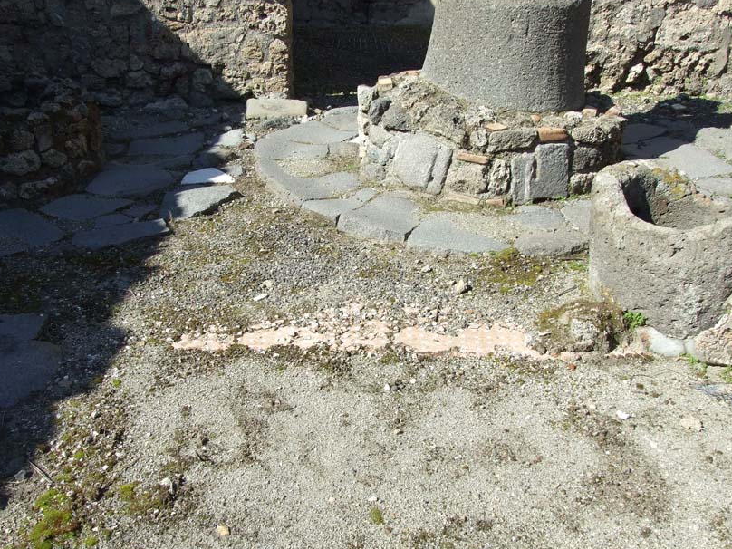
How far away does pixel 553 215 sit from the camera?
463 cm

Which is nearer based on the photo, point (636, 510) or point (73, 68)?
point (636, 510)

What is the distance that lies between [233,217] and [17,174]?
1.55 metres

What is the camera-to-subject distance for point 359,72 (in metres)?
8.41

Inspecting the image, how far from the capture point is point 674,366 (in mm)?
3280

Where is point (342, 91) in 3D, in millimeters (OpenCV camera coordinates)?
(-237, -1880, 7649)

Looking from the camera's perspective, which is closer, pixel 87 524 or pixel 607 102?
pixel 87 524

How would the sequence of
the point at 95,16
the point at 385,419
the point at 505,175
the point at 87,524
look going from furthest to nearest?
the point at 95,16 > the point at 505,175 > the point at 385,419 > the point at 87,524

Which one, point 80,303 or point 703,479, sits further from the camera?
point 80,303

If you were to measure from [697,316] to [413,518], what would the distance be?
1611mm

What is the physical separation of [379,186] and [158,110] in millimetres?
2769

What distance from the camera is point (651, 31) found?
7.43m

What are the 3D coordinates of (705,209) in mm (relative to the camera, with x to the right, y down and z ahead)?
(1670, -318, 3663)

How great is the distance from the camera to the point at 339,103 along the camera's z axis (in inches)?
284

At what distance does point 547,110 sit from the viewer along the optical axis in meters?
4.95

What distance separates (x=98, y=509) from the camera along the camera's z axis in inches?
101

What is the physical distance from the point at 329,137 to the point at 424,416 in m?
3.57

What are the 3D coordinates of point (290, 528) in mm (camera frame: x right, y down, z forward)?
(-256, 859, 2477)

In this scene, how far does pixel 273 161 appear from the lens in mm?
5562

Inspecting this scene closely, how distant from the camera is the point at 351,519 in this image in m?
2.51

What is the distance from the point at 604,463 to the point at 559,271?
1.55m

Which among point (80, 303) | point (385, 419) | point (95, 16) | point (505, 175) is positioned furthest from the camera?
point (95, 16)

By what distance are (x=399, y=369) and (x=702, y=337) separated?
1336 mm
